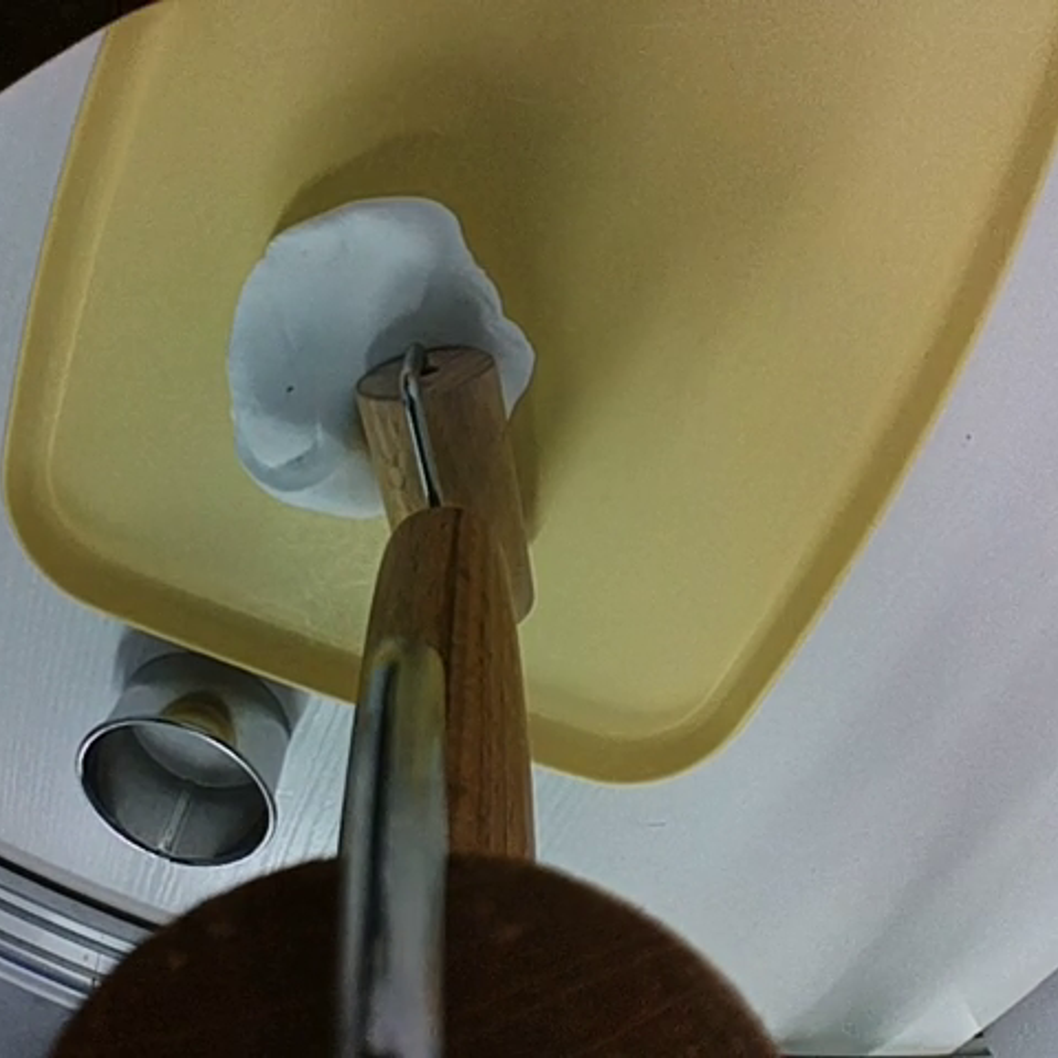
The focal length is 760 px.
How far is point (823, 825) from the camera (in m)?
0.244
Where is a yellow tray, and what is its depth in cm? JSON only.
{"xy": [741, 214], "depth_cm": 15.8}
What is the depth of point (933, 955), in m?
0.290
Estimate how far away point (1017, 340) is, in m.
0.165
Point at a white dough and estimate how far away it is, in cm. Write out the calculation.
Pixel: (373, 276)
Endpoints: (234, 428), (490, 280)
Size in pixels = √((490 − 234)² + (428 − 280)²) = 296 px
True size ≈ 6.4 cm
Distance from the camera = focal length × true size ÷ size in pixels = 760 × 6.4 ÷ 296 = 16.4 cm
